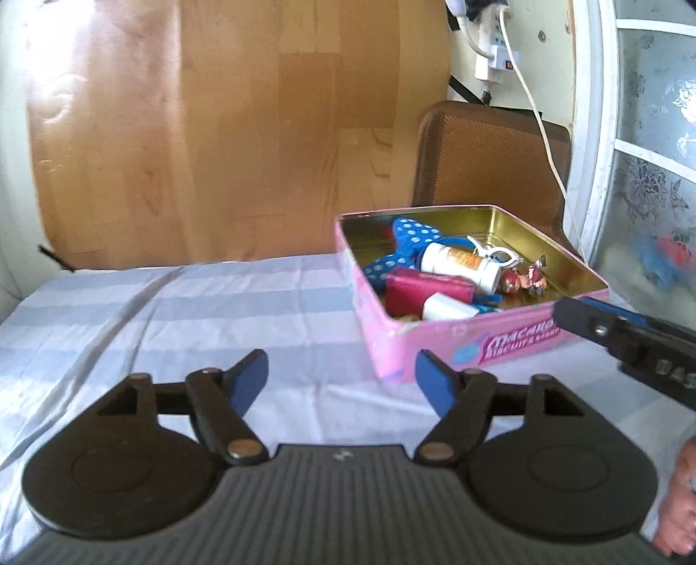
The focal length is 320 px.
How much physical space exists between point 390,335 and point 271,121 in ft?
1.14

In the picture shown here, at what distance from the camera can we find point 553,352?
31.0cm

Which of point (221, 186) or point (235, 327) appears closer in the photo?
point (235, 327)

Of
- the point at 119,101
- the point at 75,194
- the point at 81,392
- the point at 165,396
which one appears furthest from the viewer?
the point at 75,194

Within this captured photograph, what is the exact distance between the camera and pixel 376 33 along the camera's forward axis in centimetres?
37.5

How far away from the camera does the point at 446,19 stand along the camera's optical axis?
14.65 inches

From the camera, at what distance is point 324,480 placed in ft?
0.17

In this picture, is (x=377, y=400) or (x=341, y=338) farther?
(x=341, y=338)

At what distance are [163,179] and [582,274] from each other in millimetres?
620

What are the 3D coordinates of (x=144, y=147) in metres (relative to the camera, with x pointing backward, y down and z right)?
(-0.402, -0.205, -0.299)

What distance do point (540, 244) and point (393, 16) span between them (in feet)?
1.36

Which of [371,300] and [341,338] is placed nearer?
[371,300]

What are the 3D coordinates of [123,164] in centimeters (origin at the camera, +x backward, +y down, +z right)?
(-40.8, -18.4, -34.3)

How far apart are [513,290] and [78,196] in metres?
0.71

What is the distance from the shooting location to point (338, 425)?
10.01 inches

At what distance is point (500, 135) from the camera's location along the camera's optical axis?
478mm

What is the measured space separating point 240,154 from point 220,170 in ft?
0.13

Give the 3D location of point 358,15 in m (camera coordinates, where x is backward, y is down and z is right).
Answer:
(-0.358, -0.386, 0.025)

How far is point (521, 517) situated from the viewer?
3.8 cm

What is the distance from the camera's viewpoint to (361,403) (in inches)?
10.80

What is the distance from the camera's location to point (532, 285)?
1.287 feet

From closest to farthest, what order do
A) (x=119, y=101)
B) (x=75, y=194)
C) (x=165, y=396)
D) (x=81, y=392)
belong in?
(x=165, y=396) → (x=81, y=392) → (x=119, y=101) → (x=75, y=194)

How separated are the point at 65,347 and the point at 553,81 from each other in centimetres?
94.6
